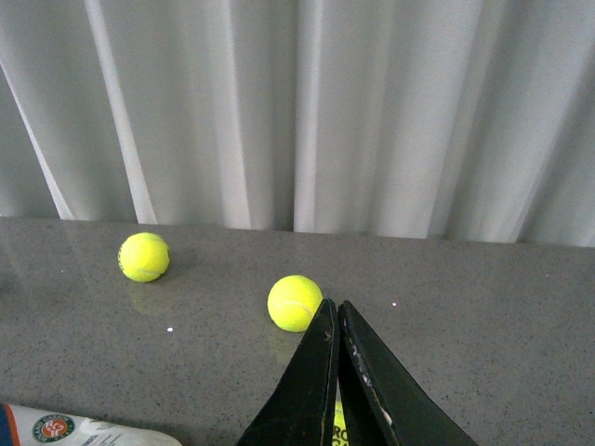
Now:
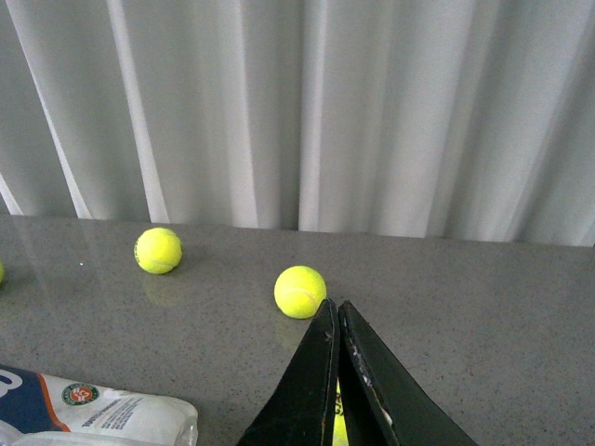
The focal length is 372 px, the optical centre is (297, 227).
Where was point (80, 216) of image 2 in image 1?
[62, 218]
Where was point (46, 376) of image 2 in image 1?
[14, 408]
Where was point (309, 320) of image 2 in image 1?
[304, 331]
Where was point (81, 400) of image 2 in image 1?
[54, 435]
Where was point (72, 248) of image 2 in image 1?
[53, 253]
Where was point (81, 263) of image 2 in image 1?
[62, 270]
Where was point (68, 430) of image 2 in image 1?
out of view
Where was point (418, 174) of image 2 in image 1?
[420, 173]
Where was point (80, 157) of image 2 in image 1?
[59, 155]
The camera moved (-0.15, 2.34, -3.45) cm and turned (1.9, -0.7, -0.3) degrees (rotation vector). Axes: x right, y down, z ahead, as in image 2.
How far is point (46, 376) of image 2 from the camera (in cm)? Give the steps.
Same point in image 1: (14, 408)
Lens distortion: small
Corrected for the turn = (14, 408) rotated by (-1.9, 0.7, 0.3) degrees = (15, 420)
Parallax in y = 420 - 376 = 44 px
Pixels from centre = 420 - 227 = 193 px
Depth = (focal length × move down - pixels from centre × move ahead) / parallax = (372 × 2.34 - 193 × (-3.45)) / 44 = (870.48 - (-665.85)) / 44 = 1536.33 / 44 = 34.9 cm
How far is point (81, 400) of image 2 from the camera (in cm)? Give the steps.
Same point in image 1: (54, 435)
Lens distortion: small
Corrected for the turn = (54, 435) rotated by (-1.9, 0.7, 0.3) degrees = (55, 448)
Parallax in y = 448 - 400 = 48 px
Pixels from centre = 448 - 227 = 221 px
Depth = (focal length × move down - pixels from centre × move ahead) / parallax = (372 × 2.34 - 221 × (-3.45)) / 48 = (870.48 - (-762.45)) / 48 = 1632.93 / 48 = 34.0 cm
